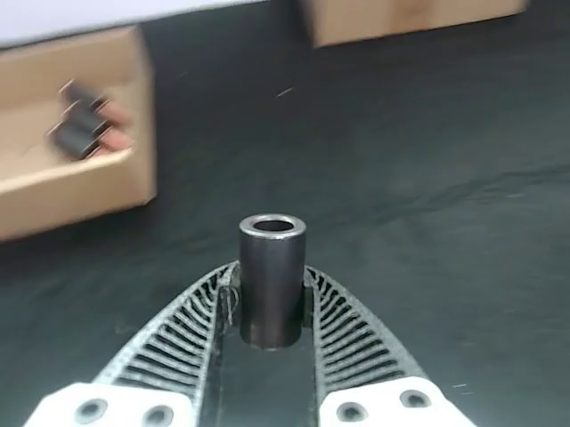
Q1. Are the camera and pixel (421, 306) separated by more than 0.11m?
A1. Yes

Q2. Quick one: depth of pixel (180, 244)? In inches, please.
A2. 9.9in or so.

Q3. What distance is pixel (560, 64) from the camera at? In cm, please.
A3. Looks like 33.8cm.

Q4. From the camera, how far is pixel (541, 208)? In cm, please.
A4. The camera is 25.6cm from pixel (541, 208).

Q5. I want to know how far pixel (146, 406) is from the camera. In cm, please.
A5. Somewhere near 7.4cm.

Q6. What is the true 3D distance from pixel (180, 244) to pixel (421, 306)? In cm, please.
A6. 14.6cm or so.

